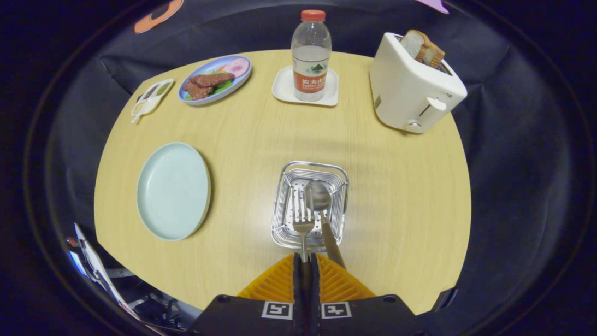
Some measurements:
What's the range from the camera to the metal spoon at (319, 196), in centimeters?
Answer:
26.1 cm
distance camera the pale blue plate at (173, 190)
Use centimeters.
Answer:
28.5 cm
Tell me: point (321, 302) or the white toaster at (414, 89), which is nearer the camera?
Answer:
Point (321, 302)
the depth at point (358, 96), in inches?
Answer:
13.6 in
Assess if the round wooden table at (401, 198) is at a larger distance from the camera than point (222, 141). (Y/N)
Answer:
N
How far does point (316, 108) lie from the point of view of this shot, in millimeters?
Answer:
338 mm
